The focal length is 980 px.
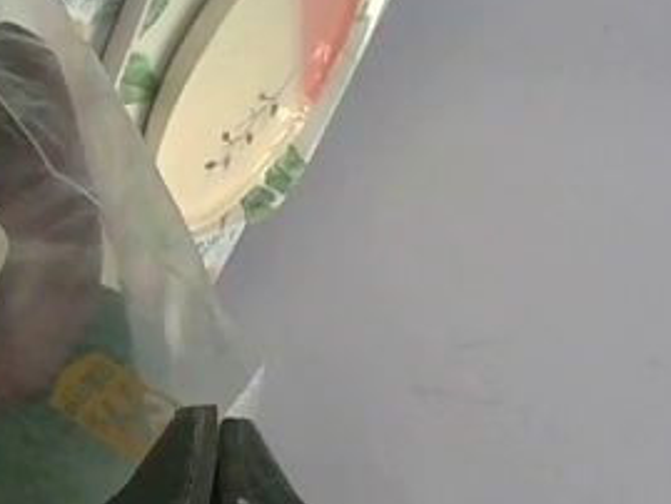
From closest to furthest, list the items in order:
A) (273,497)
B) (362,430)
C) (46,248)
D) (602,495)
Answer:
(273,497)
(46,248)
(602,495)
(362,430)

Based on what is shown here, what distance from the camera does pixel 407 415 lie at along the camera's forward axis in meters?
0.79

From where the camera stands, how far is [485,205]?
761 millimetres

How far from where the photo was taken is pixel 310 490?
0.81 metres

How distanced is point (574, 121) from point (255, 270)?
0.27 meters

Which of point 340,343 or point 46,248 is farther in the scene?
point 340,343

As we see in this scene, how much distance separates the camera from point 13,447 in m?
0.15

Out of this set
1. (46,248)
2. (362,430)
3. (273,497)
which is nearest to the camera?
(273,497)

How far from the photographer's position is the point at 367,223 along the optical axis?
786mm

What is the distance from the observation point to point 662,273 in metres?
0.73

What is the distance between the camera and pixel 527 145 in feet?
2.46

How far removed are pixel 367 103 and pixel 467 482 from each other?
0.31 m

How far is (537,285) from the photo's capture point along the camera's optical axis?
75.3 cm

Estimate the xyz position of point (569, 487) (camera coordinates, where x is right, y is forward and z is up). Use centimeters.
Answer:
(17.6, 75.2, -17.9)

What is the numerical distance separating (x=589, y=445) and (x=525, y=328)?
99mm

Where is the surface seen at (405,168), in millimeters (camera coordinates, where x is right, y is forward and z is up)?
(53, 777, 64)

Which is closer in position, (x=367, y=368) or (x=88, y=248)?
(x=88, y=248)

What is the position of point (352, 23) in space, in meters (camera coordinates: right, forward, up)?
(0.010, 0.663, 0.150)

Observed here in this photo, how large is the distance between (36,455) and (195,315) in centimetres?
3.4

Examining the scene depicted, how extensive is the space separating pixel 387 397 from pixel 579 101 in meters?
0.27

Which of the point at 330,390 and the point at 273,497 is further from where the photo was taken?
the point at 330,390

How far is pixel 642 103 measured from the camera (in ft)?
2.39

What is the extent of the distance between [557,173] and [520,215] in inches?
1.59
